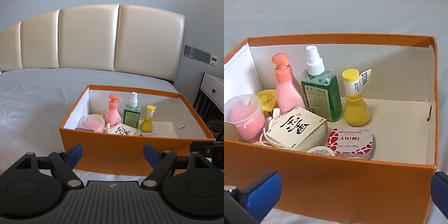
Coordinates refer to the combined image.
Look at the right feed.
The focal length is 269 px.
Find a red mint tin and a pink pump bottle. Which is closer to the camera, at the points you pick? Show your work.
Red mint tin: pixel (351, 143), depth ≈ 35.0 cm
Pink pump bottle: pixel (286, 88), depth ≈ 39.3 cm
Depths: 35.0 < 39.3
Answer: red mint tin
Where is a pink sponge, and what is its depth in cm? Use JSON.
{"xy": [243, 116], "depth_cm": 35.9}
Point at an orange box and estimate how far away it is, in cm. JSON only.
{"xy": [354, 191], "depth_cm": 23.2}
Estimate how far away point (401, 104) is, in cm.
41.6
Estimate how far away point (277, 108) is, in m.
0.43
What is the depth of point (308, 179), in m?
0.24
